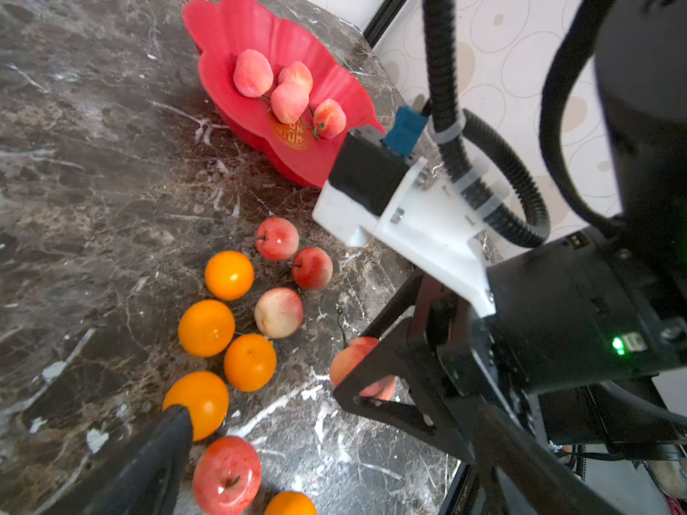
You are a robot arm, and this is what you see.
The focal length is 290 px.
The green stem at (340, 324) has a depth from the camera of 272 mm.
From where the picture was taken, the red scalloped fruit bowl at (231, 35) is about 307 mm away.
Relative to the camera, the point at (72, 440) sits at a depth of 135 mm.
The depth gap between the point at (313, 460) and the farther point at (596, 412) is 134 mm.
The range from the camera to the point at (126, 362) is 161 mm.
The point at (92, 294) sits 164 mm from the camera.
